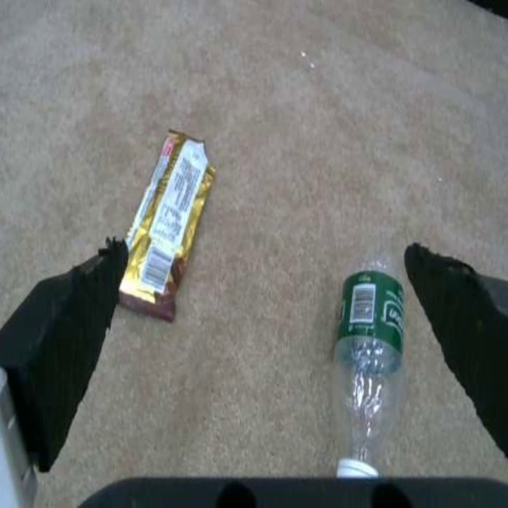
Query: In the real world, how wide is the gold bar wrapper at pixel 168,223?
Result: 6.7 centimetres
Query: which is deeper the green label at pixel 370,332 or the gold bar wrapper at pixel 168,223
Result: The gold bar wrapper
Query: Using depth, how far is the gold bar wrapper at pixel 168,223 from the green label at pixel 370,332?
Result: 21.3 centimetres
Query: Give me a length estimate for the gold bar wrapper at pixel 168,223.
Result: 19.2 centimetres
